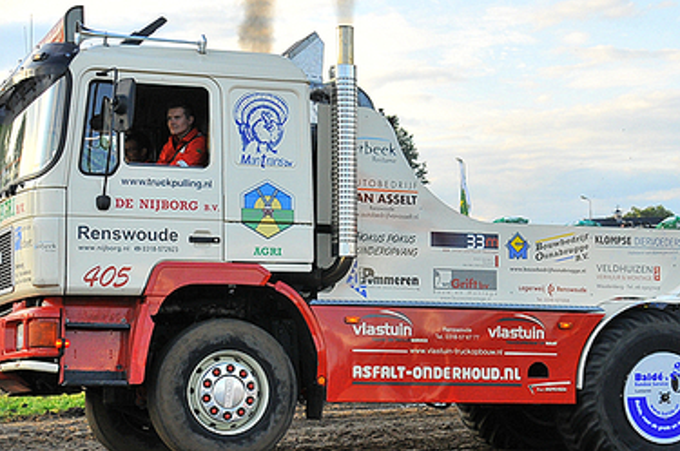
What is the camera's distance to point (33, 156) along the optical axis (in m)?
7.26

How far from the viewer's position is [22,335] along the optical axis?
23.1 feet

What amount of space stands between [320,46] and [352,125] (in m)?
1.02

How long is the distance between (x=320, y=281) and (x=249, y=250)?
1.96 ft

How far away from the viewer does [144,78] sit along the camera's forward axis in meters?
7.30

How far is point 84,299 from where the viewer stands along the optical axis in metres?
7.03

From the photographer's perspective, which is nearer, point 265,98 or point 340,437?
point 265,98

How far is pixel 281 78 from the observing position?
7549mm

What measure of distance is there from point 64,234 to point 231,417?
1672mm

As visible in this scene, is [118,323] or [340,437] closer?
[118,323]

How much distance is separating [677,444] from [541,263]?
181 cm

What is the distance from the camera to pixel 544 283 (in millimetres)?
8058

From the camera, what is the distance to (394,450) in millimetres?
9243

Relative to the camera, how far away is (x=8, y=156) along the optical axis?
798 cm

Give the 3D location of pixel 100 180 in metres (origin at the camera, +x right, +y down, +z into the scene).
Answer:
(-1.63, -0.31, 7.05)

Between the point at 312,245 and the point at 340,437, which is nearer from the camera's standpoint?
the point at 312,245

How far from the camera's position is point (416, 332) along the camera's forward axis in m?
7.63

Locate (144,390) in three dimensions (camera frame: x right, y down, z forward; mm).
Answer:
(-1376, 1160, 7253)

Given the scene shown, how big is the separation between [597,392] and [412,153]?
267cm

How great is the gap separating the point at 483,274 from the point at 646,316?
1440 mm

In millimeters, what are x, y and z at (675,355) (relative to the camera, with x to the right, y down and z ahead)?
(2690, 1047, 8145)
